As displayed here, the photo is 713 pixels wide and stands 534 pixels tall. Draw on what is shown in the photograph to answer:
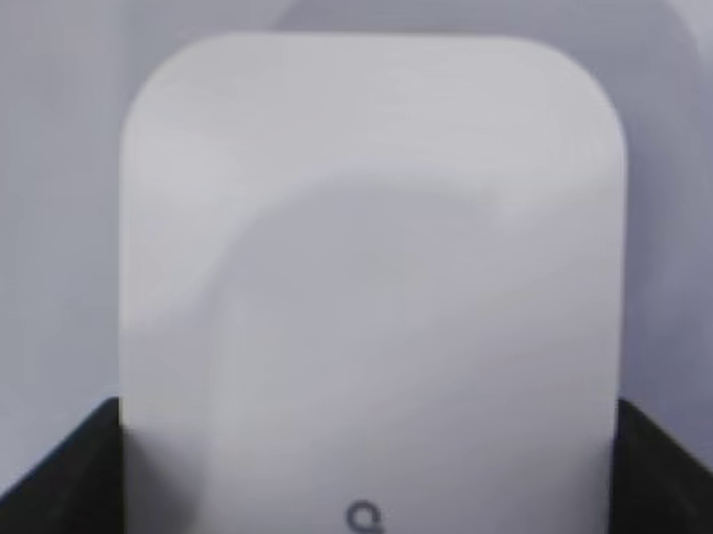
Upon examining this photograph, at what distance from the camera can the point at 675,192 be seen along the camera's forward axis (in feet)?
0.40

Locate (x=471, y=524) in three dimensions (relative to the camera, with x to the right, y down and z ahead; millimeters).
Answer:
(14, 32, 103)

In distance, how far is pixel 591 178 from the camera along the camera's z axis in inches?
4.01

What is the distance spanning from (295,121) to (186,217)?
0.058 ft

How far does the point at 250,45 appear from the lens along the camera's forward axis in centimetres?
10.3

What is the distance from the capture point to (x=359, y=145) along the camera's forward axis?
0.335 feet

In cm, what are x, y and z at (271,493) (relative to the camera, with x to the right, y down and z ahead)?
(-1.0, 2.8, 10.4)

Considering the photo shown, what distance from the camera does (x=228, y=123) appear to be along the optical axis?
0.10 metres

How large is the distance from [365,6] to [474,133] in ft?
0.10

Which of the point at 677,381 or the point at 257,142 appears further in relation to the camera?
the point at 677,381

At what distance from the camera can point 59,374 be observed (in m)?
0.14

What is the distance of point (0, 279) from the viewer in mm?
137

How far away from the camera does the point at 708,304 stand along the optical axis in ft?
0.41

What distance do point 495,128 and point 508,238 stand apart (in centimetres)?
1.3

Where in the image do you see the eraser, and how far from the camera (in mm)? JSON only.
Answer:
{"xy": [367, 286], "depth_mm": 102}

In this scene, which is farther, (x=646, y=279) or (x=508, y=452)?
(x=646, y=279)

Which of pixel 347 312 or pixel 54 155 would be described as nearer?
pixel 347 312

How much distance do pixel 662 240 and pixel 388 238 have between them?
0.05 meters
